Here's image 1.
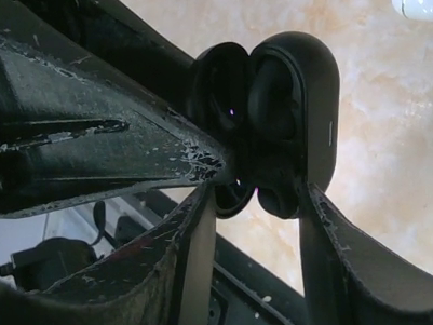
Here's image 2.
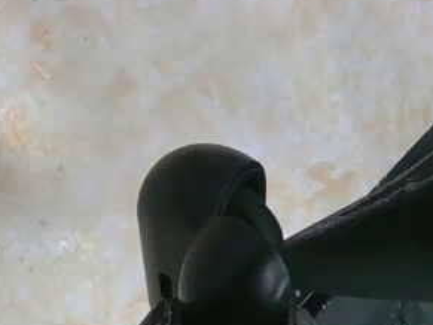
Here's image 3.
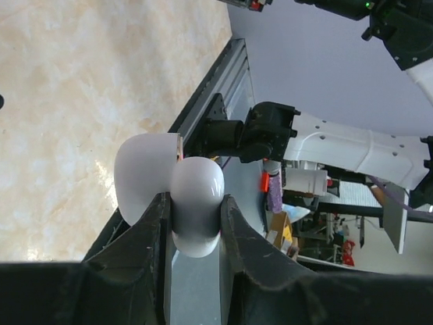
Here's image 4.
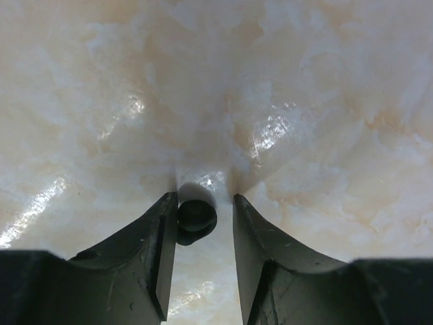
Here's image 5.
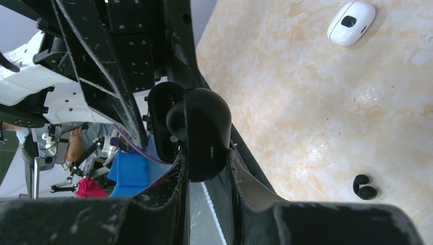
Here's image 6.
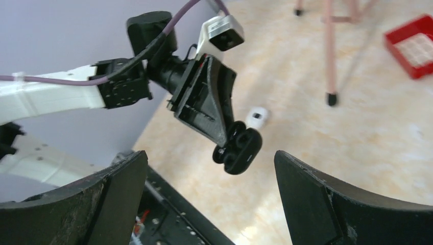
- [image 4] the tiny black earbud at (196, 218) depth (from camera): 15 cm
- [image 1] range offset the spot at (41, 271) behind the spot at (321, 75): 28 cm
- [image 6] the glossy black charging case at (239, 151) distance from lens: 28 cm
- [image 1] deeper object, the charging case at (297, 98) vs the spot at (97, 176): The spot at (97, 176)
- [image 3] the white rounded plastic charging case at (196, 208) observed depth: 13 cm
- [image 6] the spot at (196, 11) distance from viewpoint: 90 cm
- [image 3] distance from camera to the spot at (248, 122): 53 cm
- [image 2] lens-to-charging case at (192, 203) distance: 13 cm
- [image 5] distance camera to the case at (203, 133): 12 cm
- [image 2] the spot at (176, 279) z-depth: 14 cm
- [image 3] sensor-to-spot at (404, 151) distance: 49 cm
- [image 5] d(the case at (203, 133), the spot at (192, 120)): 1 cm
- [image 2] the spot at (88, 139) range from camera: 33 cm
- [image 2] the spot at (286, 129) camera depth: 42 cm
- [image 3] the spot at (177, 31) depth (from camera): 49 cm
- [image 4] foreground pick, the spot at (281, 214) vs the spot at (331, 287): The spot at (331, 287)
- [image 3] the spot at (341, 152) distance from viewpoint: 50 cm
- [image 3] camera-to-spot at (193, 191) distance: 13 cm
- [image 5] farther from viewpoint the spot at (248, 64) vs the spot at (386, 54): The spot at (248, 64)
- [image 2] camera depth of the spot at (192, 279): 12 cm
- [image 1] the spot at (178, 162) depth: 15 cm
